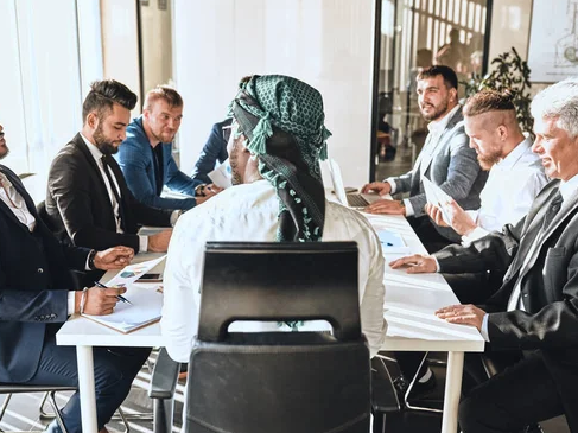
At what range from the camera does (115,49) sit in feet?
20.3

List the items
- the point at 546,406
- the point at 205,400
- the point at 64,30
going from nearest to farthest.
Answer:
the point at 205,400 → the point at 546,406 → the point at 64,30

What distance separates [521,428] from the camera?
2179 millimetres

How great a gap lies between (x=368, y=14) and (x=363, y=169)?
1398 millimetres

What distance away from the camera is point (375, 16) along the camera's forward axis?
583 centimetres

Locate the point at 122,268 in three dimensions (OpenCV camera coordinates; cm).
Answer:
(-68, 21, 260)

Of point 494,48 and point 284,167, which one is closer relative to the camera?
point 284,167

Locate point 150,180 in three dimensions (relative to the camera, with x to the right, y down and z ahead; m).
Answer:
(-0.81, -0.21, 3.74)

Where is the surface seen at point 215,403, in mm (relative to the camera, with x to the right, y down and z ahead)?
(-154, 393, 1351)

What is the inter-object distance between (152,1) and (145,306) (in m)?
4.91

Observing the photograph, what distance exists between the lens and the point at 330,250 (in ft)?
4.26

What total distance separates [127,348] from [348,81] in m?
4.00

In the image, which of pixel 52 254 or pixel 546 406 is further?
pixel 52 254

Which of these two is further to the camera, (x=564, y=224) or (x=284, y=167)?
(x=564, y=224)

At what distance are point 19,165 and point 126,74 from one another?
173cm

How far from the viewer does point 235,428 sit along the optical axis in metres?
1.36

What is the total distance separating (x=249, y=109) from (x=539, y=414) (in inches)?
55.5

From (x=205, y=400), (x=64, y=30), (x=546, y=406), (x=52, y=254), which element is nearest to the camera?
(x=205, y=400)

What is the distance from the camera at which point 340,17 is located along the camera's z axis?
18.9ft

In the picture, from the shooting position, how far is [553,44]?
20.5 ft

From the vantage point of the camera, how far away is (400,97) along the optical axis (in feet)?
20.8

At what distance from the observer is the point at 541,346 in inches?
82.0

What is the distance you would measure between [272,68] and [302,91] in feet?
14.9
